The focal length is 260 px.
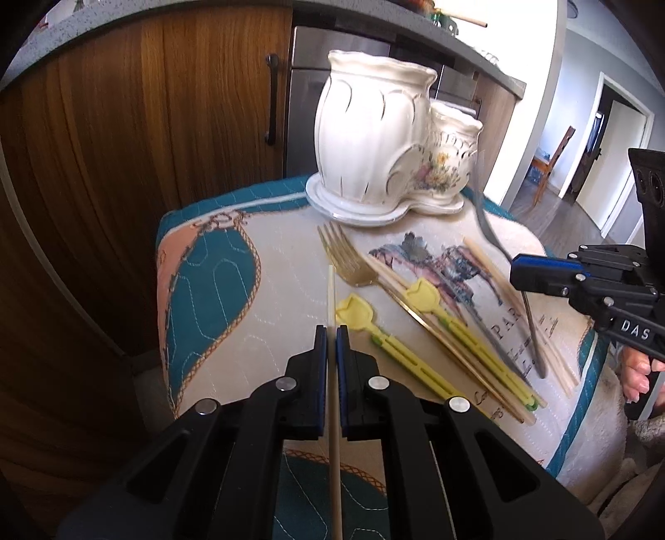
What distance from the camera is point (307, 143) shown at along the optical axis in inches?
16.29

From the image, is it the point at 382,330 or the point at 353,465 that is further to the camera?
the point at 382,330

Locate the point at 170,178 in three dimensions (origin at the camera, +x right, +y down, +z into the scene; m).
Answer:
(-0.238, -0.140, 0.311)

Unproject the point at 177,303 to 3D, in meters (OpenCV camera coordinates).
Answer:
(-0.105, 0.021, 0.154)

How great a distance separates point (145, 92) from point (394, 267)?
0.367m

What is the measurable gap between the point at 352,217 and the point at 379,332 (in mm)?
100

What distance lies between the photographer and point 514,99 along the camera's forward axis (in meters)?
0.671

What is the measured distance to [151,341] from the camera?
1.596 ft

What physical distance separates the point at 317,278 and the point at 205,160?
0.287 m

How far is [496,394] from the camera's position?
0.429 ft

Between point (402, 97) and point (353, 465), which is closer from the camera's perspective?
point (353, 465)

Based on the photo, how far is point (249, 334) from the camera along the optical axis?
0.149 meters

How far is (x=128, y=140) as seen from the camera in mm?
229

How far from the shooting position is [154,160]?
27.5 cm

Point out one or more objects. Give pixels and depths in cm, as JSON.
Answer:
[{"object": "ceramic holder", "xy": [374, 137], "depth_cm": 15.6}, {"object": "chopstick", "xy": [331, 291], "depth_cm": 17.0}]

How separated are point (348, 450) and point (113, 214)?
419mm

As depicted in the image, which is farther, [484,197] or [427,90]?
[484,197]

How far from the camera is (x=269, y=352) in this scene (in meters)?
0.143
